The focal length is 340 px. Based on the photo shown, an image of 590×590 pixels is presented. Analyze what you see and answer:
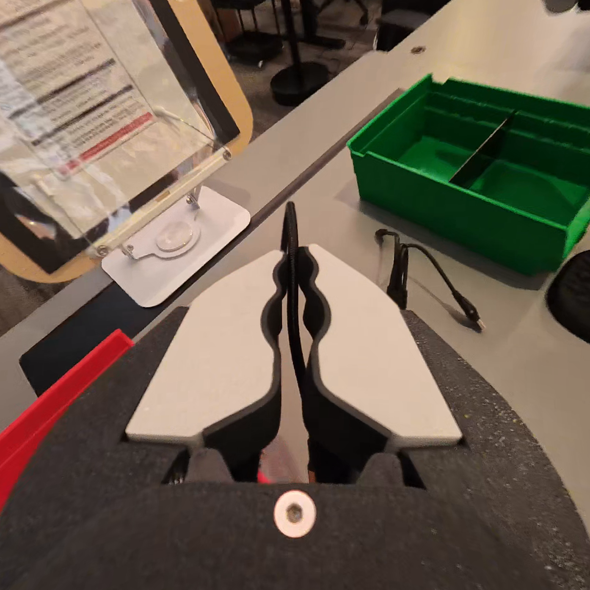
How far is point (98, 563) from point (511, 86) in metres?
0.89

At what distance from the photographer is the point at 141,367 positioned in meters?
0.08

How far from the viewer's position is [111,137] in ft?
1.20

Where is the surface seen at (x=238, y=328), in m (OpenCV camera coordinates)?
(-0.014, 0.008, 0.089)

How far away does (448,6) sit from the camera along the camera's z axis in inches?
35.15

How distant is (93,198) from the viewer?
0.37 meters

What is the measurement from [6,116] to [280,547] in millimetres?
424

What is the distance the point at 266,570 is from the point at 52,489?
0.04 metres

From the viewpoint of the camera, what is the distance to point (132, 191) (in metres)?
0.39

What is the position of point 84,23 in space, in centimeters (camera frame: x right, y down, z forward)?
(-20.5, -26.6, 31.9)

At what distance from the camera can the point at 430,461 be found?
6.1 centimetres

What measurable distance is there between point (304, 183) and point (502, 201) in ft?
1.01

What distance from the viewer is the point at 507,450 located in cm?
6.3

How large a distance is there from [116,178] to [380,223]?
35.5cm

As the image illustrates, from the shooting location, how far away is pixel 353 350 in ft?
0.27

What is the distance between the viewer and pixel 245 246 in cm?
53.2

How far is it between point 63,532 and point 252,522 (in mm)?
28

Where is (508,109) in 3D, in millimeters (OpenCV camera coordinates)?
(309, -269, 471)
